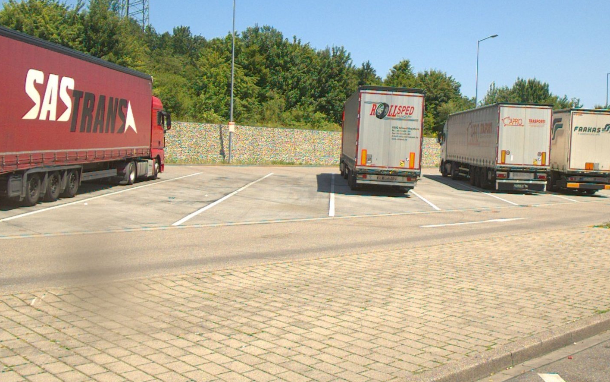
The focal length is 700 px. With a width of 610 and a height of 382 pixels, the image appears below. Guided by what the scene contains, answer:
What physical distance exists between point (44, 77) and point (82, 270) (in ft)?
33.8

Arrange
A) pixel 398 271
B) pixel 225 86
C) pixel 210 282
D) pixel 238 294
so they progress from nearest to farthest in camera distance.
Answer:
pixel 238 294 → pixel 210 282 → pixel 398 271 → pixel 225 86

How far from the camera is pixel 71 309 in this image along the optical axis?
644 centimetres

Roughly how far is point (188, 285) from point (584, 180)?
100 ft

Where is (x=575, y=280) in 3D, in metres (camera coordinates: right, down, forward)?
(3.34, 1.05, 8.47)

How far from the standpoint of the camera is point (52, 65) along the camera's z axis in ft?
60.8

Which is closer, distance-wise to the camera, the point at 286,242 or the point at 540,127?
the point at 286,242

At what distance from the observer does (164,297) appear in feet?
22.9

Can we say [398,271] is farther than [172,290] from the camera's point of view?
Yes

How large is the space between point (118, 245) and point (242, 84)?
42.5 metres

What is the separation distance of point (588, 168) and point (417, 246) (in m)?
24.5

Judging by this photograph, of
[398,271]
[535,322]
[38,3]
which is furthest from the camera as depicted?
[38,3]

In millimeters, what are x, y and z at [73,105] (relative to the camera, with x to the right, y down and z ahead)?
(-6568, -2306, 20131)

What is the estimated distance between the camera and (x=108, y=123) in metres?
23.0

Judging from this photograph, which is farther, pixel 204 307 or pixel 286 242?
pixel 286 242

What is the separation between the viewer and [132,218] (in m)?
16.7

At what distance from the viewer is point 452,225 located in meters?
16.5

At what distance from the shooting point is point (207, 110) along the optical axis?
51049 millimetres

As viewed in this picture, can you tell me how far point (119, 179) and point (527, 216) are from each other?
47.8 ft

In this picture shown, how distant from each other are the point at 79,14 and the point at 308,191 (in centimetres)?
2542

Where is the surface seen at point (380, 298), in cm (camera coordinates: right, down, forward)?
(78, 105, 716)

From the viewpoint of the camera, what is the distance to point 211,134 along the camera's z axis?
48182 mm

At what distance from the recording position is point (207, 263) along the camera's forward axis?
32.8 feet
